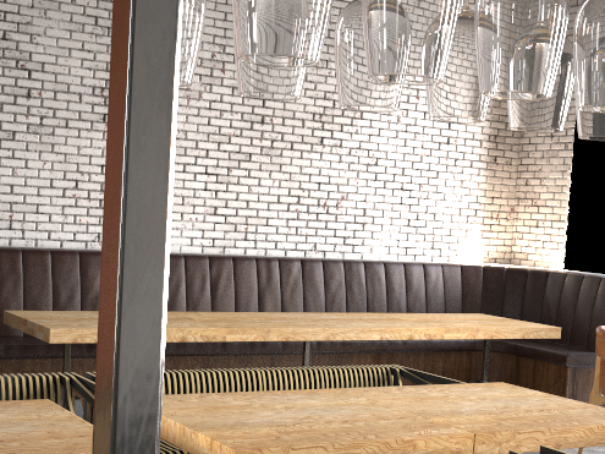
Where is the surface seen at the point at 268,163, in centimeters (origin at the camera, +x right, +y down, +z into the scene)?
(-30, -56, 966)

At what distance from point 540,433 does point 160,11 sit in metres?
3.66

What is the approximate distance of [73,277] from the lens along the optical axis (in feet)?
27.1

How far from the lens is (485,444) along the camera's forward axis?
4020mm

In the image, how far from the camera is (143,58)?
2.53ft

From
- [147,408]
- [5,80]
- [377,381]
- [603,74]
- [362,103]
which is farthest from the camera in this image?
[5,80]

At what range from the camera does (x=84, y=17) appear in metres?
8.77

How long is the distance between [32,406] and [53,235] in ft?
15.8

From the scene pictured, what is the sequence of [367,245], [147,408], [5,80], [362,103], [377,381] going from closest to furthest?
[147,408] → [362,103] → [377,381] → [5,80] → [367,245]

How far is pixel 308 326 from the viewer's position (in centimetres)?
748

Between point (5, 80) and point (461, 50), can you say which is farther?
point (5, 80)

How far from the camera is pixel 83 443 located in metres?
3.45

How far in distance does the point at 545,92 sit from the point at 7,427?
2886 mm

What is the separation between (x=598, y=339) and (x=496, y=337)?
3.93 ft

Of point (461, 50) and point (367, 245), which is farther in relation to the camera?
point (367, 245)

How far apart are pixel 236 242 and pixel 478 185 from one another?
9.06 ft

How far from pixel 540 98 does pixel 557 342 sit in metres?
8.83

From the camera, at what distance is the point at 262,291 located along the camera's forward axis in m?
9.08

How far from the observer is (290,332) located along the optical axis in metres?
7.28

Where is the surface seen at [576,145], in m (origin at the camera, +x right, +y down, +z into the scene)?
(2.64, -0.79, 10.48)

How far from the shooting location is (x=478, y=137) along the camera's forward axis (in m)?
10.8

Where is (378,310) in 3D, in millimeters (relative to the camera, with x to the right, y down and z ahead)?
(679, 745, 9659)

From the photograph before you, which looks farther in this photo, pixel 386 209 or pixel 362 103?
pixel 386 209
